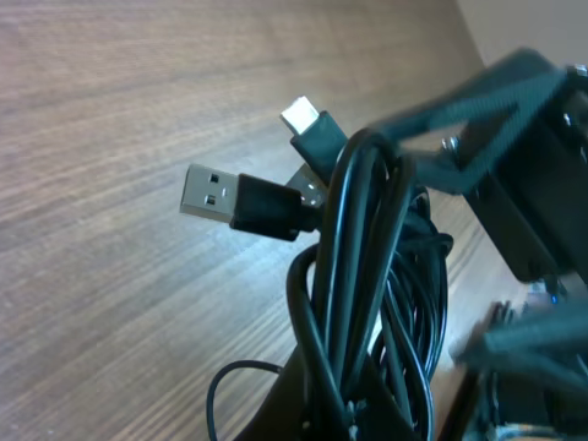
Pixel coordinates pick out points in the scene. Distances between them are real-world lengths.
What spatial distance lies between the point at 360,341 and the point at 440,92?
0.60m

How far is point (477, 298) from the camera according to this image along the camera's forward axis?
1.673ft

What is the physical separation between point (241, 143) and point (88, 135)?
0.11 metres

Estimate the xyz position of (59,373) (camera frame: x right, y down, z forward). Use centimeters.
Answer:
(-11.8, 7.7, 21.2)

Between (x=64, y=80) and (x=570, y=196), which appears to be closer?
(x=570, y=196)

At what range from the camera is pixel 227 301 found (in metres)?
0.28

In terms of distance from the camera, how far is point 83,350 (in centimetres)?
22.0

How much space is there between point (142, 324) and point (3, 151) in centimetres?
11.8

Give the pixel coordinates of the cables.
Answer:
[361, 270]

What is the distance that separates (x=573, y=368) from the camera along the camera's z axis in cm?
11.3

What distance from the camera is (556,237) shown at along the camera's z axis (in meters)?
0.14

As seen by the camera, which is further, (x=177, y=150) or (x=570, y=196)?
(x=177, y=150)

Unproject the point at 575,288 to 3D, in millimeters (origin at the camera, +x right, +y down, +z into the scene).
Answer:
(107, 26, 140)

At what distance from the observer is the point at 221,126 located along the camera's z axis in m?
0.32

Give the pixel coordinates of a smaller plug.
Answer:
(306, 119)

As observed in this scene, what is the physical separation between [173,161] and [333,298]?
0.747 ft

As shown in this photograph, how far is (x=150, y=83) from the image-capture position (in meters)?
0.29

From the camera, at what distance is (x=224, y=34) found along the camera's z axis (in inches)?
13.48

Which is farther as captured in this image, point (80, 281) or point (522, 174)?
point (80, 281)

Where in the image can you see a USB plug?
[216, 195]
